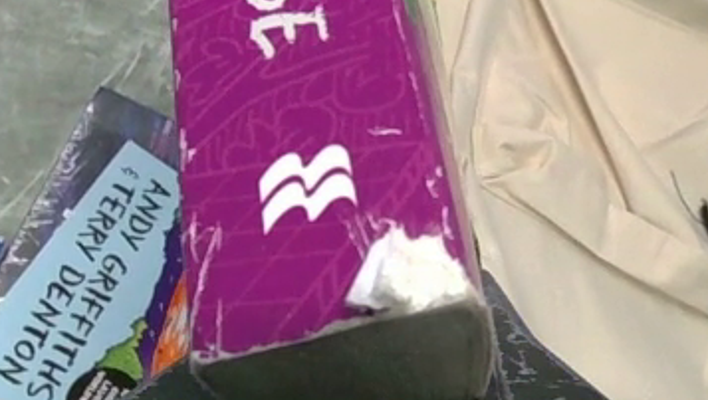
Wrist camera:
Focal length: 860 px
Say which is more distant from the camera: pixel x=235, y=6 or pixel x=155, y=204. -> Pixel x=155, y=204
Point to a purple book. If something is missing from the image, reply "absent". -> x=292, y=58
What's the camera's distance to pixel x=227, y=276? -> 3.0 inches
